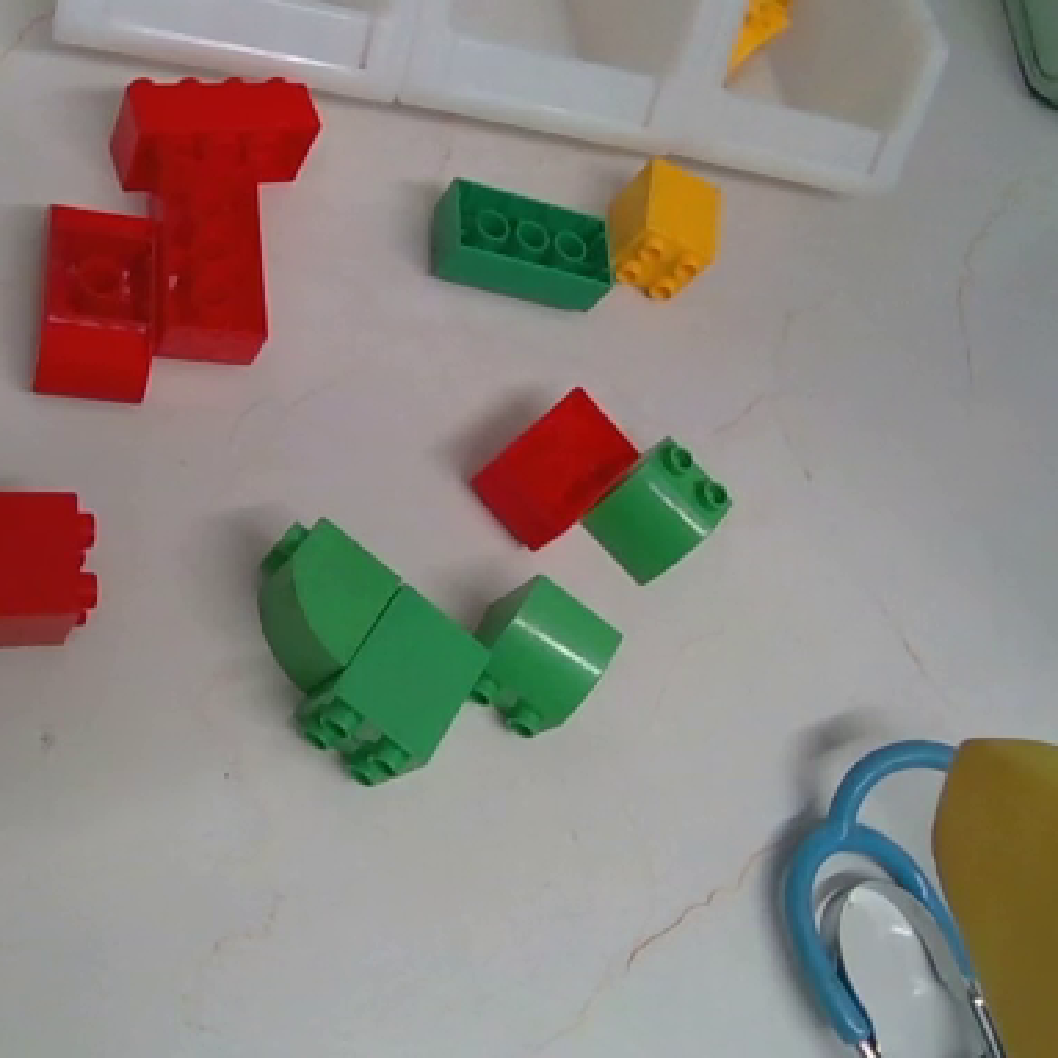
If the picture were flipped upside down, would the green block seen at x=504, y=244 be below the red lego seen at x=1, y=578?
yes

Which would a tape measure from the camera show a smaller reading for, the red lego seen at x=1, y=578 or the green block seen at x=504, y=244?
the red lego

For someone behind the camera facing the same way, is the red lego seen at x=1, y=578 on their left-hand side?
yes

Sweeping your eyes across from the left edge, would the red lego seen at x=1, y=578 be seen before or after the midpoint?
before

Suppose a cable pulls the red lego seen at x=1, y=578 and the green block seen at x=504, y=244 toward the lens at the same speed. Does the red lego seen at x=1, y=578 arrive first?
yes

